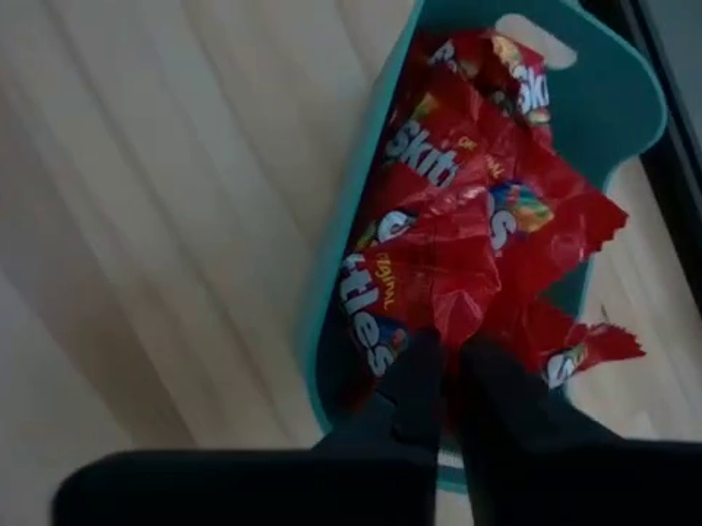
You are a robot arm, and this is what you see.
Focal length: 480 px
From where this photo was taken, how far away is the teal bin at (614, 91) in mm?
168 millimetres
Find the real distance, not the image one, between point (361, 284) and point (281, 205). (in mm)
69 millimetres
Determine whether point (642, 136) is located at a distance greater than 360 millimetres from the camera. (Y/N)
N
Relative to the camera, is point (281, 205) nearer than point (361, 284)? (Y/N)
N
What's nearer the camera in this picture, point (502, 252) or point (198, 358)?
Point (502, 252)
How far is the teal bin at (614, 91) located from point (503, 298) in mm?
104 millimetres
